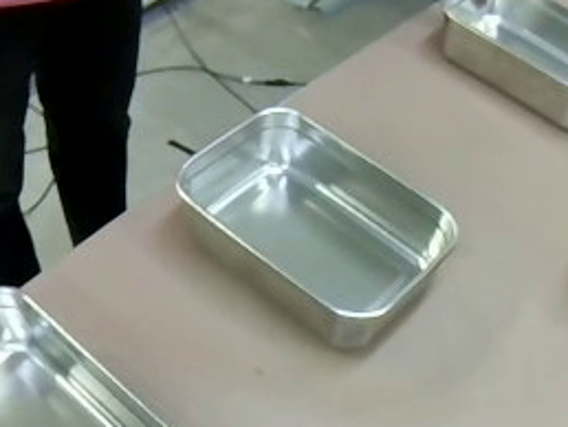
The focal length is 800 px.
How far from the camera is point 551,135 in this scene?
72.3cm

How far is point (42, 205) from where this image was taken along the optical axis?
180.5 cm

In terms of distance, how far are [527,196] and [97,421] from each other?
1.309 ft

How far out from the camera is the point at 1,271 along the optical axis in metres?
1.35

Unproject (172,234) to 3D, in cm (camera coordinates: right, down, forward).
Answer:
(-8.4, 1.5, 60.0)

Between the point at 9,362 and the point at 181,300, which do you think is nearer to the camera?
the point at 9,362

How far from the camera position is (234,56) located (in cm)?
220.0

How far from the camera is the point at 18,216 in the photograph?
1.29m

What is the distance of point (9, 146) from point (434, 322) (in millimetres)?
766

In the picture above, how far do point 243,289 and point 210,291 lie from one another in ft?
0.08

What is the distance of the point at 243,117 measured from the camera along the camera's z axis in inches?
80.05

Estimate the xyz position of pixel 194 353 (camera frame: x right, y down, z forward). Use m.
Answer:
(-0.061, 0.094, 0.534)

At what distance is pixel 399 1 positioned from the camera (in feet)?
8.12

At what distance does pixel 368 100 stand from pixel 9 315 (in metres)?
0.38

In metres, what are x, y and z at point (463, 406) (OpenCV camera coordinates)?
(0.123, 0.129, 0.525)

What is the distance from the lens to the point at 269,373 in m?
0.53

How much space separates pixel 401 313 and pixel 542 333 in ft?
0.36

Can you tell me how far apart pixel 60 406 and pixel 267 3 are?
6.712ft

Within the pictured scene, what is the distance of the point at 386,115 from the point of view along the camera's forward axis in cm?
71.4
